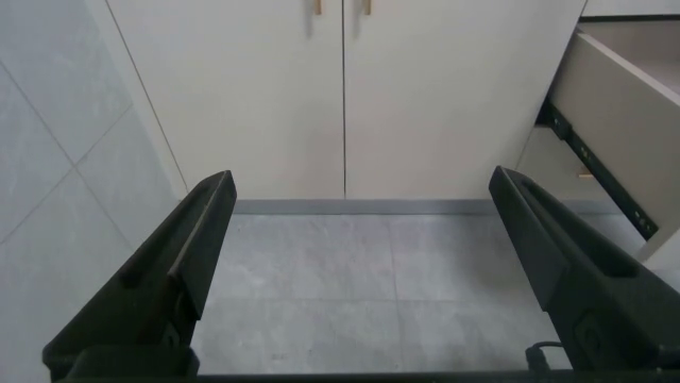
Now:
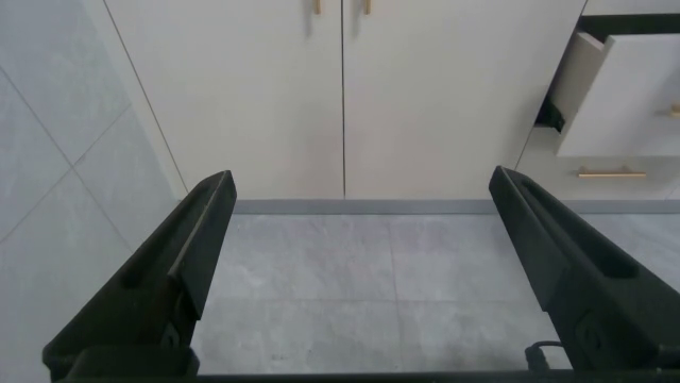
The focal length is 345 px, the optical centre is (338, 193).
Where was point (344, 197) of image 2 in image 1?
[345, 197]
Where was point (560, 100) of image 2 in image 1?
[561, 101]
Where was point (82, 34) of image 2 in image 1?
[84, 34]
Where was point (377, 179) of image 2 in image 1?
[378, 179]
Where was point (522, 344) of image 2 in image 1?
[522, 344]
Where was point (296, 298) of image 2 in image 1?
[297, 298]
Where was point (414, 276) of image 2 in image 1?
[415, 275]
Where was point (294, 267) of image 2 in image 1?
[295, 267]
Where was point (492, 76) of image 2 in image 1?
[493, 76]
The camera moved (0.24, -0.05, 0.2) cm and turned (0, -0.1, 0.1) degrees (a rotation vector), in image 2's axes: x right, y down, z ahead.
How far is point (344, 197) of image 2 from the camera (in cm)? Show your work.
Same point in image 1: (345, 197)
Lens distortion: small
Without the rotation = (345, 197) rotated by (0, 0.1, -0.1) degrees = (346, 197)
Disparity in x = 346 - 344 = 2 px, too small to triangulate
Estimated depth ~ 90.1 cm
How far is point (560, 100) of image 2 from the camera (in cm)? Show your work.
Same point in image 1: (561, 101)
Lens distortion: small
Without the rotation = (561, 101) rotated by (0, 0.1, -0.1) degrees = (562, 101)
Disparity in x = 562 - 560 = 2 px, too small to triangulate
Estimated depth ~ 66.7 cm
